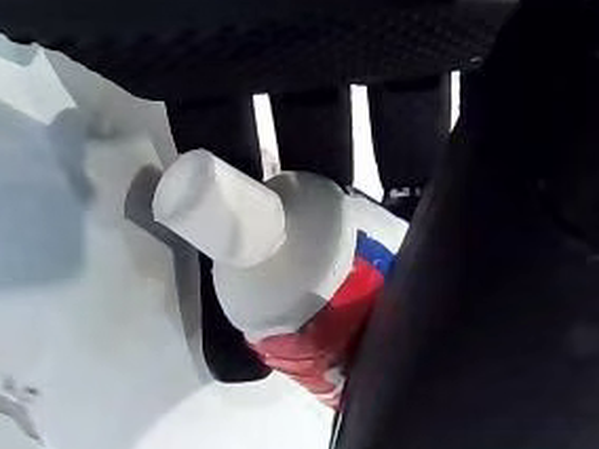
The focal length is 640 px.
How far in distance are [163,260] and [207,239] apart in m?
0.070

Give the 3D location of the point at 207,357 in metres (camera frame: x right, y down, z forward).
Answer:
(-0.025, 0.038, 0.180)

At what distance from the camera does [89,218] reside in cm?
16.0

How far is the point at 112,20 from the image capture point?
66mm

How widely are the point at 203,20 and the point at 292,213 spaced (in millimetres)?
51

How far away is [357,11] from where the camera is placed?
0.065 m

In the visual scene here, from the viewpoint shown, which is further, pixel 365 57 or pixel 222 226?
pixel 222 226

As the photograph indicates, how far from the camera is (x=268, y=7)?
0.063 metres

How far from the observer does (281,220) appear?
111 mm

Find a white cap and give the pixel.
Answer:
(226, 207)

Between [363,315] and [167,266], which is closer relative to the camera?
[363,315]

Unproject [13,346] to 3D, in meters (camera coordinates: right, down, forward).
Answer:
(-0.061, 0.027, 0.143)

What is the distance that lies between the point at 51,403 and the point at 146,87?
0.094 meters

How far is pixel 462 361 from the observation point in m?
0.058

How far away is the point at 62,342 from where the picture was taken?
151 mm

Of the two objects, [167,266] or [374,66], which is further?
[167,266]

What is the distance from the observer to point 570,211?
0.046 metres
